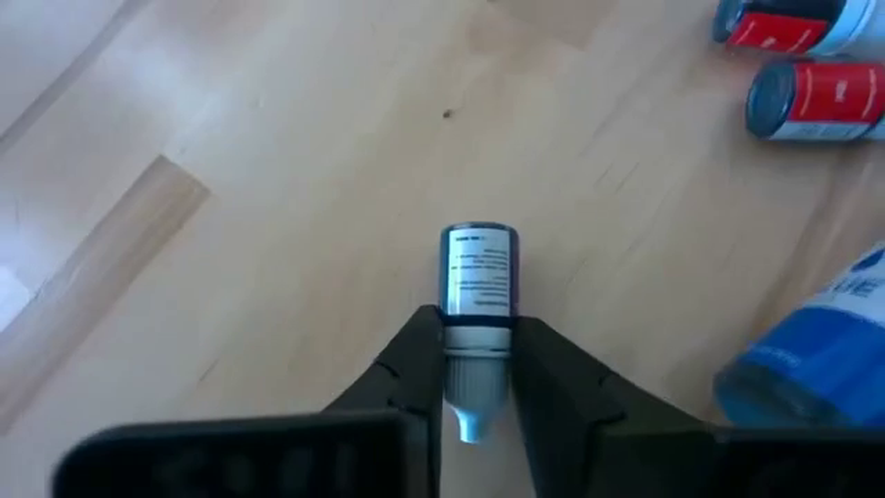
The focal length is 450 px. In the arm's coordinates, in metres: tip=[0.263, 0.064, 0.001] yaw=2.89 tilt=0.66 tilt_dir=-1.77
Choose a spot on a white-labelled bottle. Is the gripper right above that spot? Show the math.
White-labelled bottle: pixel (480, 270)
Where the gripper would land: (487, 332)
Gap right in the picture ≈ -0.002 m
Gap up in the picture ≈ 0.010 m
Picture right, in the arm's axes = (cos(yaw), sin(yaw)) = (cos(2.89), sin(2.89)) = (-0.969, 0.249)
Picture up, in the arm's axes = (-sin(yaw), cos(yaw)) = (-0.249, -0.969)
Move = gap right × picture right + gap up × picture up = -0.002 × (-0.969, 0.249) + 0.010 × (-0.249, -0.969) = (-0.001, -0.010) m
Goal = tip + move = (0.263, 0.064) + (-0.001, -0.010) = (0.262, 0.054) m
Length of the move = √((-0.001)² + (-0.010)²) = 0.010 m
Lined up (within 0.02 m)? 0.010 < 0.02, so yes
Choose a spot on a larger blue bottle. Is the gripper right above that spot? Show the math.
Larger blue bottle: pixel (816, 363)
Where the gripper would land: (487, 332)
Gap right in the picture ≈ 0.057 m
Gap up in the picture ≈ -0.010 m
Picture right, in the arm's axes = (cos(yaw), sin(yaw)) = (cos(2.89), sin(2.89)) = (-0.969, 0.249)
Picture up, in the arm's axes = (-sin(yaw), cos(yaw)) = (-0.249, -0.969)
Move = gap right × picture right + gap up × picture up = 0.057 × (-0.969, 0.249) + (-0.010) × (-0.249, -0.969) = (-0.053, 0.024) m
Goal = tip + move = (0.263, 0.064) + (-0.053, 0.024) = (0.210, 0.088) m
Length of the move = √((-0.053)² + 0.024²) = 0.058 m
Lined up (within 0.02 m)? 0.058 ≥ 0.02, so no
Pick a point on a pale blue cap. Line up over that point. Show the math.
Pale blue cap: pixel (470, 417)
Where the gripper would land: (487, 332)
Gap right in the picture ≈ -0.004 m
Gap up in the picture ≈ -0.020 m
Picture right, in the arm's axes = (cos(yaw), sin(yaw)) = (cos(2.89), sin(2.89)) = (-0.969, 0.249)
Picture up, in the arm's axes = (-sin(yaw), cos(yaw)) = (-0.249, -0.969)
Move = gap right × picture right + gap up × picture up = -0.004 × (-0.969, 0.249) + (-0.020) × (-0.249, -0.969) = (0.009, 0.018) m
Goal = tip + move = (0.263, 0.064) + (0.009, 0.018) = (0.272, 0.082) m
Length of the move = √(0.009² + 0.018²) = 0.02012 m
Lined up already (within 0.02 m)? 0.02012 ≥ 0.02, so no
